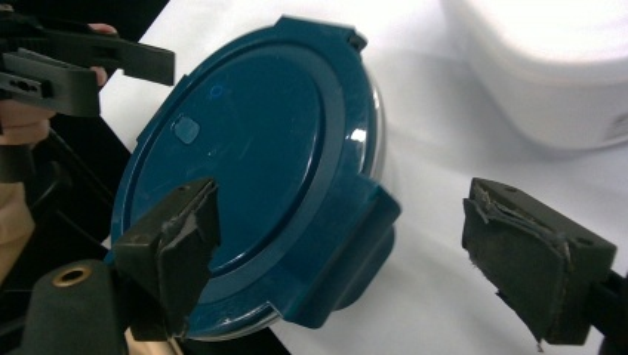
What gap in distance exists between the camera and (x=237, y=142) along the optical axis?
0.460 ft

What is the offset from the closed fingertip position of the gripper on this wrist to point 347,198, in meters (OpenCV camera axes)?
(0.002, 0.000, -0.012)

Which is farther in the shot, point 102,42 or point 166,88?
point 166,88

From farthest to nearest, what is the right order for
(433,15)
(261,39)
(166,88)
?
(166,88), (433,15), (261,39)

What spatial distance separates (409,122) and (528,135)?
0.06 meters

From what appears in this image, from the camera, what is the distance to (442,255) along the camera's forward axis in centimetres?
14.7

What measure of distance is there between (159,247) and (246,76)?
11.3 cm

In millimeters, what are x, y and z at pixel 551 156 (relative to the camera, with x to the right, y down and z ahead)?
(104, -9, 140)

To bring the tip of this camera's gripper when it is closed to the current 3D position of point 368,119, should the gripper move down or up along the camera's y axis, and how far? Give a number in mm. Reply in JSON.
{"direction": "up", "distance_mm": 26}

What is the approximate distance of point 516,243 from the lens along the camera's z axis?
0.07 meters

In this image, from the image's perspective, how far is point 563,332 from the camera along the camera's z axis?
6.4cm

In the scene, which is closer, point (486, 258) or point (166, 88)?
point (486, 258)

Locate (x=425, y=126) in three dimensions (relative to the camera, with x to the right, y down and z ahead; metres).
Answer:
(0.062, -0.028, 0.177)

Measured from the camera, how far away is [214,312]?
0.362 feet

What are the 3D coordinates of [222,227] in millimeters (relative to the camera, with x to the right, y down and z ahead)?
(-35, 19, 124)

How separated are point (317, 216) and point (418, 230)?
0.07 metres

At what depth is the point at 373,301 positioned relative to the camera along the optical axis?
0.15m

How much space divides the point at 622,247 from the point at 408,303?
0.08 m

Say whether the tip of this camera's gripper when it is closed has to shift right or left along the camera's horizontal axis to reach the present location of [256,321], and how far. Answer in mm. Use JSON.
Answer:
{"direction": "left", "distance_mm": 27}

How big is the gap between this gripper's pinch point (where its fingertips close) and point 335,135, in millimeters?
22

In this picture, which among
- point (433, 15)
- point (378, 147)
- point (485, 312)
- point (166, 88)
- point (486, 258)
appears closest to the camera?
point (486, 258)

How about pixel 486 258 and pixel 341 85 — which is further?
pixel 341 85

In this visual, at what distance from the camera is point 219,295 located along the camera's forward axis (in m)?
0.11

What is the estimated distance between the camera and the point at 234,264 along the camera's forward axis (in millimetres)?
114

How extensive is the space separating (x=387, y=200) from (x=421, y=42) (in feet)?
0.47

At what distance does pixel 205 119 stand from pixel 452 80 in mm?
135

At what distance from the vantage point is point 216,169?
0.459ft
